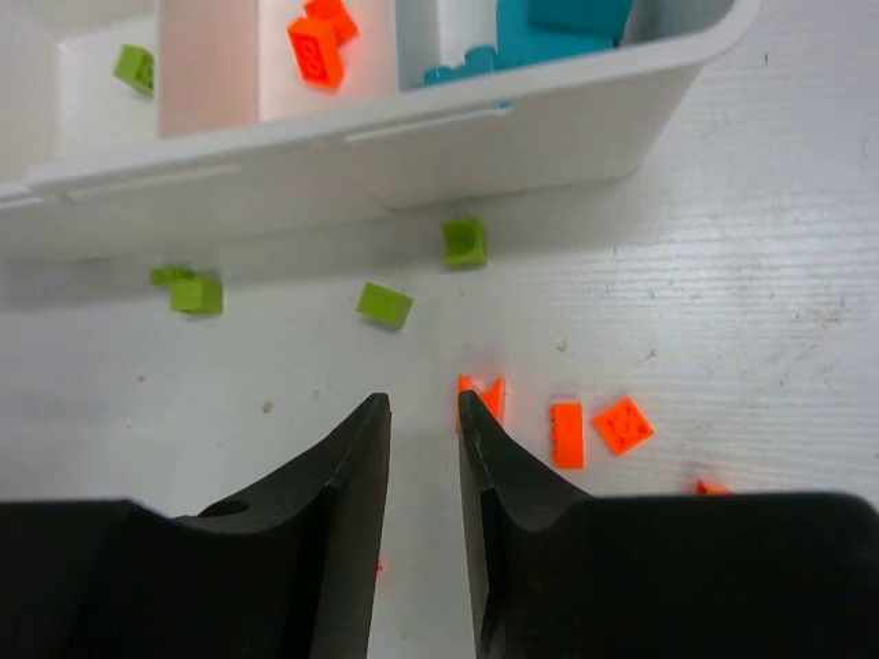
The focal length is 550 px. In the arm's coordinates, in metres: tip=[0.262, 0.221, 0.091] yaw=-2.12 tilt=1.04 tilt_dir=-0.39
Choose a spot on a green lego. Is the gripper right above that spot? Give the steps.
Green lego: pixel (132, 69)
Where the gripper would land: (477, 405)
Error right in the picture ≈ -0.156 m
Error up in the picture ≈ 0.159 m
Picture right, in the arm's axes = (cos(yaw), sin(yaw)) = (cos(-2.12), sin(-2.12)) = (-0.522, -0.853)
Picture up, in the arm's axes = (-sin(yaw), cos(yaw)) = (0.853, -0.522)
Move = error right × picture right + error up × picture up = -0.156 × (-0.522, -0.853) + 0.159 × (0.853, -0.522) = (0.217, 0.050) m
Goal = tip + move = (0.262, 0.221) + (0.217, 0.050) = (0.479, 0.271) m
Distance to move = √(0.217² + 0.050²) = 0.223 m
Lined up (within 0.02 m)? 0.223 ≥ 0.02, so no
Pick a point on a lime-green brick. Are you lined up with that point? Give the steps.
Lime-green brick: pixel (386, 305)
Where the gripper would land: (477, 405)
Error right in the picture ≈ -0.032 m
Error up in the picture ≈ 0.039 m
Picture right, in the arm's axes = (cos(yaw), sin(yaw)) = (cos(-2.12), sin(-2.12)) = (-0.522, -0.853)
Picture up, in the arm's axes = (-sin(yaw), cos(yaw)) = (0.853, -0.522)
Move = error right × picture right + error up × picture up = -0.032 × (-0.522, -0.853) + 0.039 × (0.853, -0.522) = (0.050, 0.007) m
Goal = tip + move = (0.262, 0.221) + (0.050, 0.007) = (0.312, 0.228) m
Distance to move = √(0.050² + 0.007²) = 0.050 m
Lined up (within 0.02 m)? 0.050 ≥ 0.02, so no
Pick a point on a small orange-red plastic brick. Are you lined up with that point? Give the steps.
Small orange-red plastic brick: pixel (624, 426)
Where the gripper would land: (477, 405)
Error right in the picture ≈ 0.055 m
Error up in the picture ≈ -0.009 m
Picture right, in the arm's axes = (cos(yaw), sin(yaw)) = (cos(-2.12), sin(-2.12)) = (-0.522, -0.853)
Picture up, in the arm's axes = (-sin(yaw), cos(yaw)) = (0.853, -0.522)
Move = error right × picture right + error up × picture up = 0.055 × (-0.522, -0.853) + (-0.009) × (0.853, -0.522) = (-0.036, -0.042) m
Goal = tip + move = (0.262, 0.221) + (-0.036, -0.042) = (0.226, 0.179) m
Distance to move = √((-0.036)² + (-0.042)²) = 0.055 m
Lined up (within 0.02 m)? 0.055 ≥ 0.02, so no
